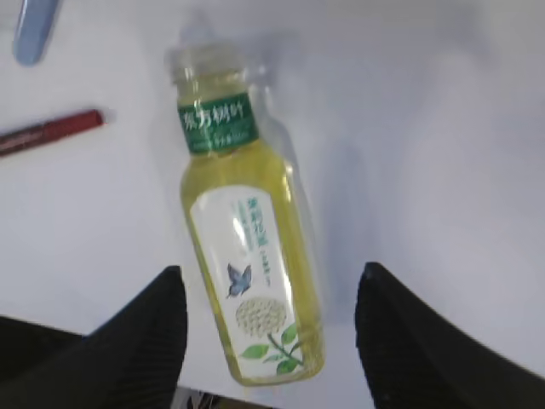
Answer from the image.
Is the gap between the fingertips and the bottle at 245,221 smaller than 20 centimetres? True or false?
True
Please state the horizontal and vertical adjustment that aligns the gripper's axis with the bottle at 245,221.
Left: 1.1 centimetres, down: 3.2 centimetres
